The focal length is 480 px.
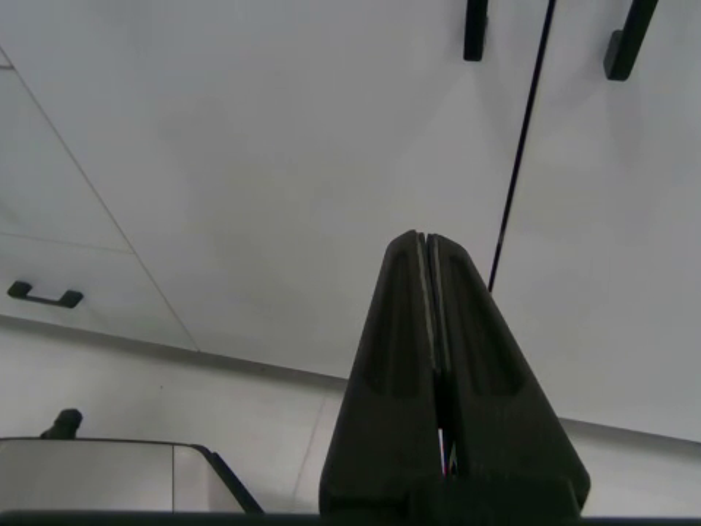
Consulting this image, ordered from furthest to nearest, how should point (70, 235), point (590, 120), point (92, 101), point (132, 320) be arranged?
point (132, 320)
point (70, 235)
point (92, 101)
point (590, 120)

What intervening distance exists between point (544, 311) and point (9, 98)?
1.549 ft

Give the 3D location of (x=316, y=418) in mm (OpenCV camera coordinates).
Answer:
(-48, 232, 714)

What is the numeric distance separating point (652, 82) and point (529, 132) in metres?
0.070

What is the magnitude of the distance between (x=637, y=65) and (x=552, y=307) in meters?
0.233

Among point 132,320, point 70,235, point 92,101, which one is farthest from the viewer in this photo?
point 132,320

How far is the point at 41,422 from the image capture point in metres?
0.764

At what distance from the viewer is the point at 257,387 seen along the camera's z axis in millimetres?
755

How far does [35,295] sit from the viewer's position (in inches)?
27.05

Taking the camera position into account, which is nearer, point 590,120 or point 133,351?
point 590,120

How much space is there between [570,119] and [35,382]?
2.876ft

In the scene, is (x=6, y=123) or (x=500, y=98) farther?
(x=6, y=123)

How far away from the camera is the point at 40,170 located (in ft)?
1.467

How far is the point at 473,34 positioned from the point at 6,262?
0.632 metres

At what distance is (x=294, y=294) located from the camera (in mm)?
510

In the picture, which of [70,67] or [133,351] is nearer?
[70,67]

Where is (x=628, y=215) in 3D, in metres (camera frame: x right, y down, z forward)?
(0.196, -0.033, 0.316)

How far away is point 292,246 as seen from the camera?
44.2cm

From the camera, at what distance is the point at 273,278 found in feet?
1.619

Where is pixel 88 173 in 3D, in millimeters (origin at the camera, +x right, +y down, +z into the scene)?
(-226, -78, 432)

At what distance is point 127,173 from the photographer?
41.7 centimetres

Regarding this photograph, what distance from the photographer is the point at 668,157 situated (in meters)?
0.275

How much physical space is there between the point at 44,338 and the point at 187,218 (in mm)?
585
